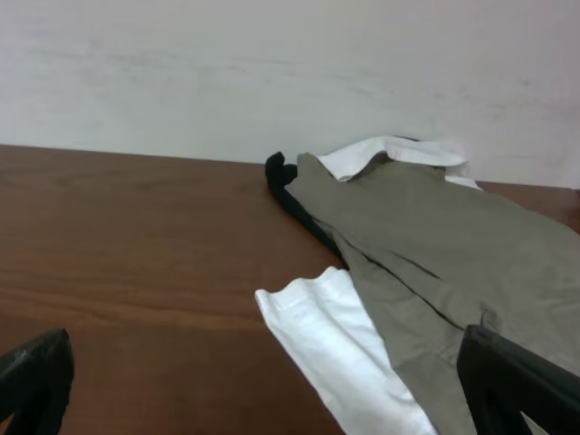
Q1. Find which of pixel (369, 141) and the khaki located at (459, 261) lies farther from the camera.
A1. The farther one is pixel (369, 141).

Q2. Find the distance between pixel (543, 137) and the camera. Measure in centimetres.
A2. 63.2 centimetres or so.

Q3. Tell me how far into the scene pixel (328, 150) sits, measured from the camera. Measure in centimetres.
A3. It's about 61.6 centimetres away.

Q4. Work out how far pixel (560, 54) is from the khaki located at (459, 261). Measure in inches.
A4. Close to 14.8 inches.

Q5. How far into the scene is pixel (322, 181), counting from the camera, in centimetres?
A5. 53.1 centimetres.

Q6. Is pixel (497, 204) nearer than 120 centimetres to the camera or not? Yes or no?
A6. yes

